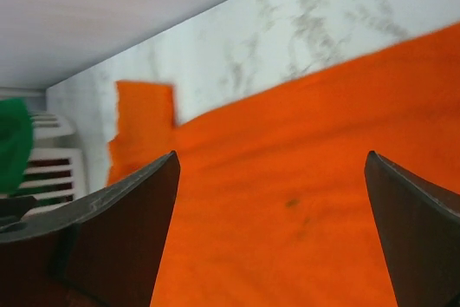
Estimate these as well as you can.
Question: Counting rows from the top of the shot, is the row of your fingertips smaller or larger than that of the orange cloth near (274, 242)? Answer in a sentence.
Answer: The row number is smaller for the fingertips.

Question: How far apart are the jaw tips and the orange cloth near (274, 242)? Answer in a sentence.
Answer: The gap from the gripper tips to the orange cloth near (274, 242) is around 20.5 centimeters.

